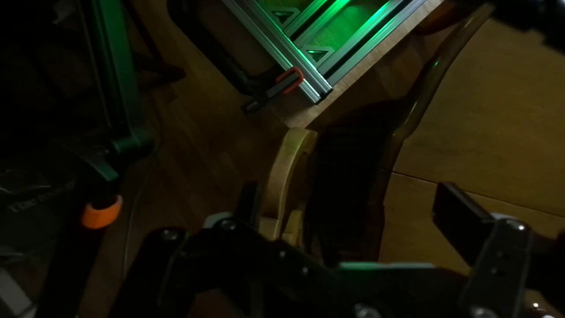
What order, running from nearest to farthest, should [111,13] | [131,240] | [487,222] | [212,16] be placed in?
[487,222] → [111,13] → [212,16] → [131,240]

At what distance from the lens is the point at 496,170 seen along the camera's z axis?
52.8cm

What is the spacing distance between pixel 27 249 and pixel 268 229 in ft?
3.624

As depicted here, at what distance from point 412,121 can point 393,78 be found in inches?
30.10

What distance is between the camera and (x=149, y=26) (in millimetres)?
1199

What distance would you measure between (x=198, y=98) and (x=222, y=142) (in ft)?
0.624

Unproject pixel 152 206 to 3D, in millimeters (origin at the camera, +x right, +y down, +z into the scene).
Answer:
(-541, 188, 1320)

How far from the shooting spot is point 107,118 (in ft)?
0.725

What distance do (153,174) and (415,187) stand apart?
1.060 meters

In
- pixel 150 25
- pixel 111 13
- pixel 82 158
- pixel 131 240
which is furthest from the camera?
pixel 131 240

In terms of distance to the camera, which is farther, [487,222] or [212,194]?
[212,194]

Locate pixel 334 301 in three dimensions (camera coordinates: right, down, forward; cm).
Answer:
(1.1, 3.1, 7.2)

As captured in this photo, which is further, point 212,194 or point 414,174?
point 212,194

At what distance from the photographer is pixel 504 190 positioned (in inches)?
21.00

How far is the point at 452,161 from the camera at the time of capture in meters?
0.530

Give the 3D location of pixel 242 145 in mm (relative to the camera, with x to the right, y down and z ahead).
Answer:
(-170, -59, 1276)

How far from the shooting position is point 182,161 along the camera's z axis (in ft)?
4.220

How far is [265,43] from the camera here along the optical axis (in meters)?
0.486

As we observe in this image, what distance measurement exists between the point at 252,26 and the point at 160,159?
3.083ft

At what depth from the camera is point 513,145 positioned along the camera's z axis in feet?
1.708

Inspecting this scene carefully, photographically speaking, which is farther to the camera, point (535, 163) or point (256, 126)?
point (256, 126)

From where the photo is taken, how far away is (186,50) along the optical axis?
1.213 metres

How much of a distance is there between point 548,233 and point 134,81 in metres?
0.656
